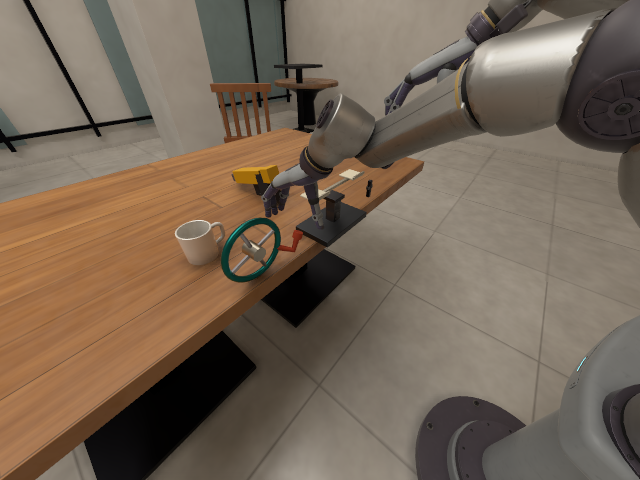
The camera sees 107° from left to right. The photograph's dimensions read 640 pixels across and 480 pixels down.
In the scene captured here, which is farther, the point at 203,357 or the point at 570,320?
the point at 570,320

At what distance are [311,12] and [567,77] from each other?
20.645ft

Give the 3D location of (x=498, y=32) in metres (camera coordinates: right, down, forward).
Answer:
(0.253, -0.294, 0.338)

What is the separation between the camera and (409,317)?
56.14 inches

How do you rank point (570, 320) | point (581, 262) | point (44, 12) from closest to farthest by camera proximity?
point (570, 320), point (581, 262), point (44, 12)

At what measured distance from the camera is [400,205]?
2.45 m

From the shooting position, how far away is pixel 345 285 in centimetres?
161.5

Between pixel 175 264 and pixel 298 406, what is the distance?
85.0 cm

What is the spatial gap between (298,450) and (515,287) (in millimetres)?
1637

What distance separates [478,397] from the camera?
1100mm

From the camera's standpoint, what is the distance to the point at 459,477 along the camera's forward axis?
0.81 meters

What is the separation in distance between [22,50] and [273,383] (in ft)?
15.44

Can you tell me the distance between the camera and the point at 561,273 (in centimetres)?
171.9

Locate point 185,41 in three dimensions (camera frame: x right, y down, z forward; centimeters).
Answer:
(-129.8, -191.6, 230.7)

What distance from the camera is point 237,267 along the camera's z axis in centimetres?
53.5

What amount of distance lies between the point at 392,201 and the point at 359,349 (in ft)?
5.51

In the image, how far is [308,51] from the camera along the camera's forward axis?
5.11m

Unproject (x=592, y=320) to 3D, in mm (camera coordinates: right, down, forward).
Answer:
(1619, 478, 1420)

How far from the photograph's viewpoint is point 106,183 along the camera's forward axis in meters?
1.02

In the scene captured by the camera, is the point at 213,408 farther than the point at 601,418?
Yes

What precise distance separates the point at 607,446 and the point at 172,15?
3.42 meters

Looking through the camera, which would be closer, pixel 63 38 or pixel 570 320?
pixel 570 320

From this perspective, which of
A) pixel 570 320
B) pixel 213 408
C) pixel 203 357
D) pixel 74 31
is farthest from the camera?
pixel 74 31
